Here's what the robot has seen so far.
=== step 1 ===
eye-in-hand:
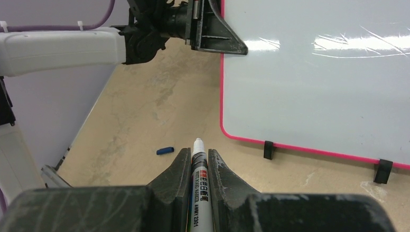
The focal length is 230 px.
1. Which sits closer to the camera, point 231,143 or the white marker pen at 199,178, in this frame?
white marker pen at 199,178
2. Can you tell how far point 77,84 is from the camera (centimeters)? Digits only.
75.9
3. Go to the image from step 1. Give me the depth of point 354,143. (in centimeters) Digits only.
31.1
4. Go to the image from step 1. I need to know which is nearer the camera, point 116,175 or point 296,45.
point 296,45
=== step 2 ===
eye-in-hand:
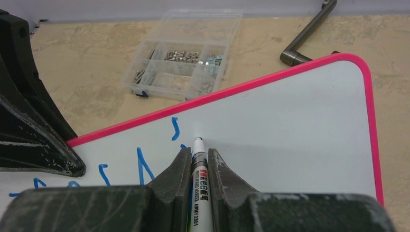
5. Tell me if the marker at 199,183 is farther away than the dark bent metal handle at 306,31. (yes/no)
no
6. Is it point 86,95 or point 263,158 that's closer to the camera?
point 263,158
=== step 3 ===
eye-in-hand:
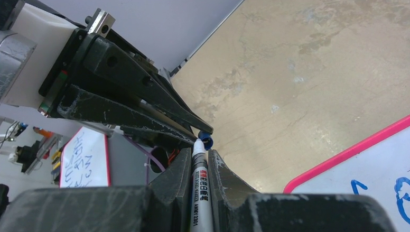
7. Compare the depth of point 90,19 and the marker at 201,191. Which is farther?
point 90,19
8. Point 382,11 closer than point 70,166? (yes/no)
yes
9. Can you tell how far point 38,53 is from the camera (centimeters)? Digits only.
12.9
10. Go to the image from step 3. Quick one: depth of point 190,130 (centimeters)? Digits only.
21.2
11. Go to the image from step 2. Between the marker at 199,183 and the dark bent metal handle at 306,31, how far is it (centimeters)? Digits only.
46.2
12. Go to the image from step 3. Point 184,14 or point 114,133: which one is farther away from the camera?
point 114,133
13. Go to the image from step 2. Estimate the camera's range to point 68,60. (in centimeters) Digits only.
58.7
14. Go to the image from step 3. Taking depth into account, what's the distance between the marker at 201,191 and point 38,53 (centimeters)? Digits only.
12.0
